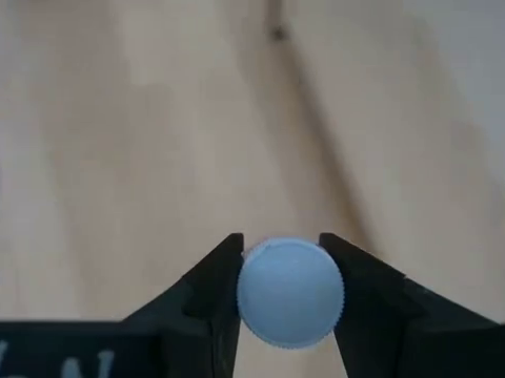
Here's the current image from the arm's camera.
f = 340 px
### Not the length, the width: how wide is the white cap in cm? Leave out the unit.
2.6

